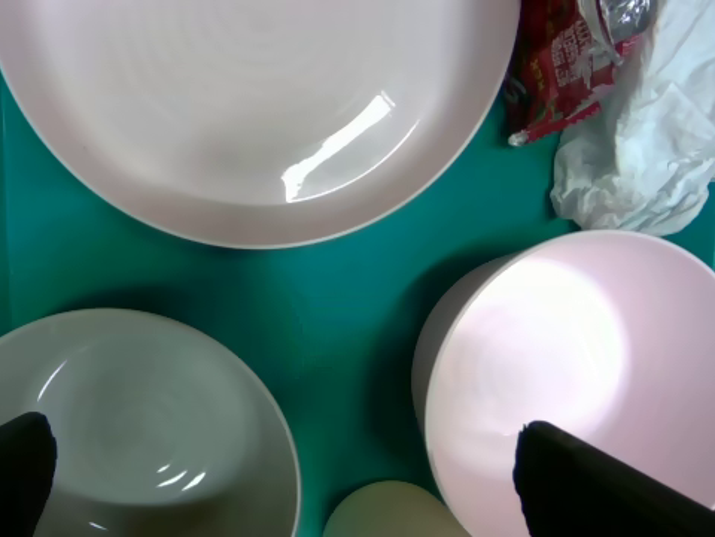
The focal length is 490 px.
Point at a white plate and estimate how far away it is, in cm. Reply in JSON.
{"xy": [258, 120], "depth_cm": 18.7}
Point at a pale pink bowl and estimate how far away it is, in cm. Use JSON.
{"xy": [589, 336], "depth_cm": 20.5}
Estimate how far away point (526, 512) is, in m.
0.093
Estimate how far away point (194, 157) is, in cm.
18.6
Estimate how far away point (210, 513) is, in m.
0.196
